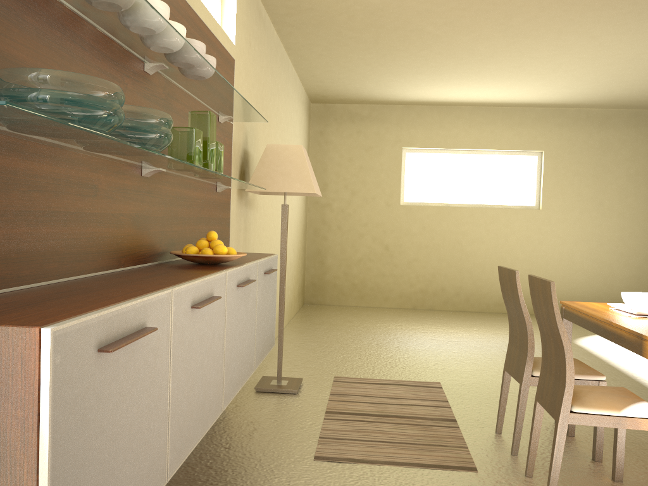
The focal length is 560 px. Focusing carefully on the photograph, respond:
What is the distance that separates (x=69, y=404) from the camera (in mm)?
1070

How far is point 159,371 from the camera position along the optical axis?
1.53 m

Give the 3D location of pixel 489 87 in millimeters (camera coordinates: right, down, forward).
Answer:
(2068, -1942, 7014)

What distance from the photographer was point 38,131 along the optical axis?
4.23 feet

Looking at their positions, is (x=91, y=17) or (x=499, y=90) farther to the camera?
(x=499, y=90)

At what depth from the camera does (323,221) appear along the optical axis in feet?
27.5

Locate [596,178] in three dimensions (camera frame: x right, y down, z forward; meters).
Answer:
(3.90, -0.93, 8.03)

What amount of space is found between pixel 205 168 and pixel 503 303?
686 centimetres

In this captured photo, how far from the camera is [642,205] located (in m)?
7.99

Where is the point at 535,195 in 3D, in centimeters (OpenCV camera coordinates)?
(309, -70, 820)

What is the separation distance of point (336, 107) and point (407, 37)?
3.10 m

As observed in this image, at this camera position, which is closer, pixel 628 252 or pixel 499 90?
pixel 499 90

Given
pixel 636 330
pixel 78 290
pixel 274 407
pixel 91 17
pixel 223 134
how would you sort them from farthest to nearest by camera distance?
pixel 274 407
pixel 223 134
pixel 636 330
pixel 91 17
pixel 78 290

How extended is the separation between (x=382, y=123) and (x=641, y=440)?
19.0ft

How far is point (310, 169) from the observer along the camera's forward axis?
4027 millimetres

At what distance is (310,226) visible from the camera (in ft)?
27.5

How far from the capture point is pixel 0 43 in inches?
53.1

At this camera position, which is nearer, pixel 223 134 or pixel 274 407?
pixel 223 134

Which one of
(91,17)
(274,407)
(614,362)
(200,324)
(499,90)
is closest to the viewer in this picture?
(91,17)

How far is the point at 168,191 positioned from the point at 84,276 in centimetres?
79

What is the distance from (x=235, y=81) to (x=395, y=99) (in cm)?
450

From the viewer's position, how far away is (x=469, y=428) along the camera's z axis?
3.47m

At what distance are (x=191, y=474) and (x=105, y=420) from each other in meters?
1.67
